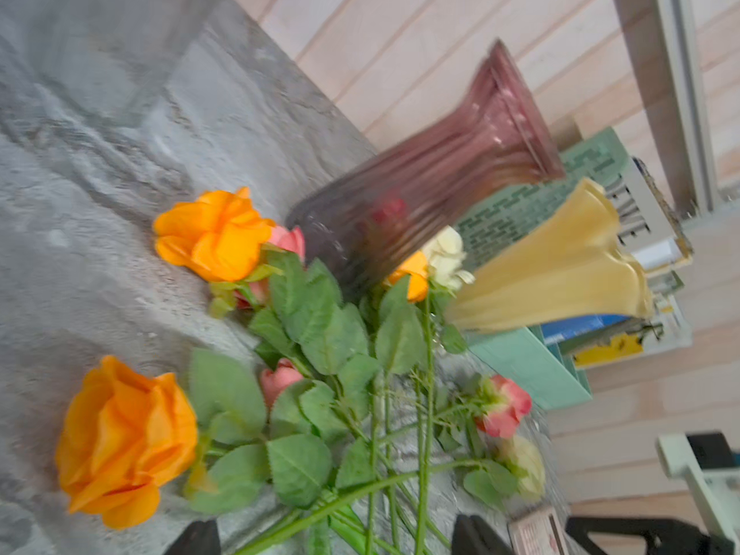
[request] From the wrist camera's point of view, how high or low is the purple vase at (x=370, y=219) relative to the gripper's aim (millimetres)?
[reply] up by 11 mm
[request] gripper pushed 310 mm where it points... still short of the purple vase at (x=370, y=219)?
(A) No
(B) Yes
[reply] A
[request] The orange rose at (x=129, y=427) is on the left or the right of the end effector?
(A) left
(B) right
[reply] A
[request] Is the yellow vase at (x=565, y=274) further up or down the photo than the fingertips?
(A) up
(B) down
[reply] A
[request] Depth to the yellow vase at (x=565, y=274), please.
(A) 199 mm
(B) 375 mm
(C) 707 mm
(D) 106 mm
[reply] B
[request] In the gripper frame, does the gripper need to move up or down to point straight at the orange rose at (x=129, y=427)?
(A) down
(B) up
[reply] A
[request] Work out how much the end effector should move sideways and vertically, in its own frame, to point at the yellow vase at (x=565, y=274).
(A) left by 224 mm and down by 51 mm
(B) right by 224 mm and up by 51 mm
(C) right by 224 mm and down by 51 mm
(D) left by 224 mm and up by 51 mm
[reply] C
